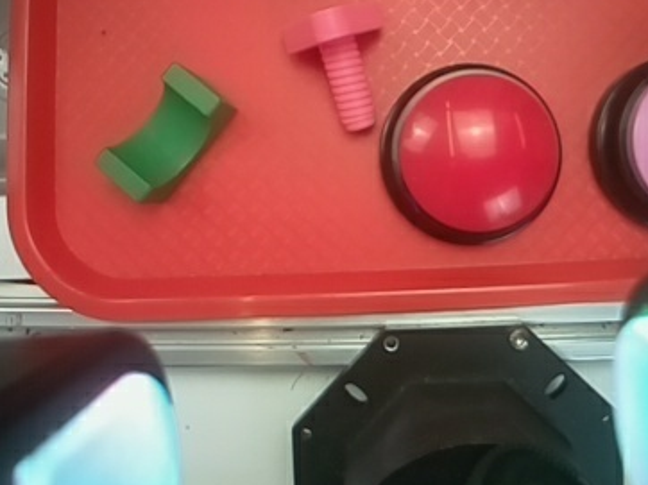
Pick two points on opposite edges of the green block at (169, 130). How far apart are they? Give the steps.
Actual size ≈ 6.1 cm
Edges: (123, 190), (206, 84)
Size in the image = √((206 - 123)² + (190 - 84)²) = 135 px
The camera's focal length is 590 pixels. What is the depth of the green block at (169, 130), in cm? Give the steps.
Depth = focal length · actual size / size in the image = 590 · 6.1 / 135 = 26.7 cm
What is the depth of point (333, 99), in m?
0.290
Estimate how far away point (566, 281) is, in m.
0.288
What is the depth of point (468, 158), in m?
0.267
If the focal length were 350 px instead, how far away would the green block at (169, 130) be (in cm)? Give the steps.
Depth = focal length · actual size / size in the image = 350 · 6.1 / 135 = 15.8 cm
